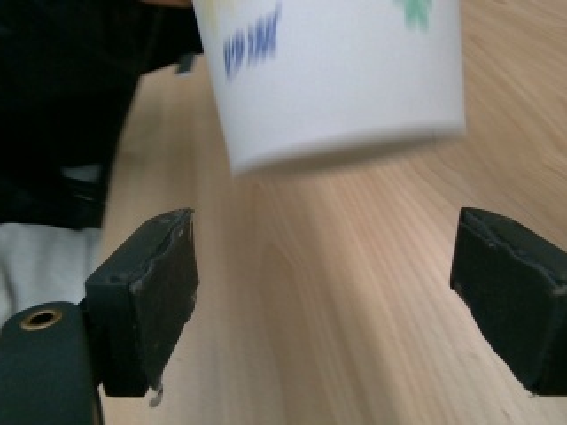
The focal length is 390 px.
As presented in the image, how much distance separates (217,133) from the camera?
349 millimetres

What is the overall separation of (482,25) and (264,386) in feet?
1.191

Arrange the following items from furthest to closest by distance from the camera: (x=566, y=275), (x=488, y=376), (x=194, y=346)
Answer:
(x=194, y=346)
(x=488, y=376)
(x=566, y=275)

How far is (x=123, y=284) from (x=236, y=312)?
0.533 ft

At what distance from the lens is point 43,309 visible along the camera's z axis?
0.069 metres

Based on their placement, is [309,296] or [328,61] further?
[309,296]

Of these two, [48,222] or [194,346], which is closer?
[194,346]

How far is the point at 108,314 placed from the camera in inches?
2.65

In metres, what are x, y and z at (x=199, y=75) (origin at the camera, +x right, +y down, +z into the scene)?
(-0.095, -0.155, 0.435)

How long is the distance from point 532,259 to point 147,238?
3.07 inches

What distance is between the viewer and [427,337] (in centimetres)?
18.4

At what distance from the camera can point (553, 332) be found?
0.067 meters

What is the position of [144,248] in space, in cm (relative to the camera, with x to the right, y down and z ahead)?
(-2.8, 0.7, 7.9)

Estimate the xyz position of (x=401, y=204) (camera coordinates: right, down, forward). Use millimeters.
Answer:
(74, -5, 241)

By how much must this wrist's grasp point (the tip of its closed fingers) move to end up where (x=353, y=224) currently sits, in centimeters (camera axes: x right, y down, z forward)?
(3.2, -0.1, 12.9)

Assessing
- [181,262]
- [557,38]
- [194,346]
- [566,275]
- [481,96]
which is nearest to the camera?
[566,275]

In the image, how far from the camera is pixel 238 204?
0.920 ft

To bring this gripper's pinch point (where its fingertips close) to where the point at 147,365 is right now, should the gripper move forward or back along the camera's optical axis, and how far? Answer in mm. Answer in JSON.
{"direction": "back", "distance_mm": 41}

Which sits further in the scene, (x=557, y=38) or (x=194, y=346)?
(x=557, y=38)

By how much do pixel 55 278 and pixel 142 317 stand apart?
0.275 metres

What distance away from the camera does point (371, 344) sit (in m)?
0.189

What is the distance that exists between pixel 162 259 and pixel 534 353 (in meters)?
0.075

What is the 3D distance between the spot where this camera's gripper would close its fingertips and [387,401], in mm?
103

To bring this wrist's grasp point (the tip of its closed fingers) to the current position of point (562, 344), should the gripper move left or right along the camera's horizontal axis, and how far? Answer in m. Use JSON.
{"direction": "right", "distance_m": 0.038}

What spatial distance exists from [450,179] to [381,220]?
0.054 meters

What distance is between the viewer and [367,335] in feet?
0.633

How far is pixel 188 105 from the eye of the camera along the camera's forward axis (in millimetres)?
397
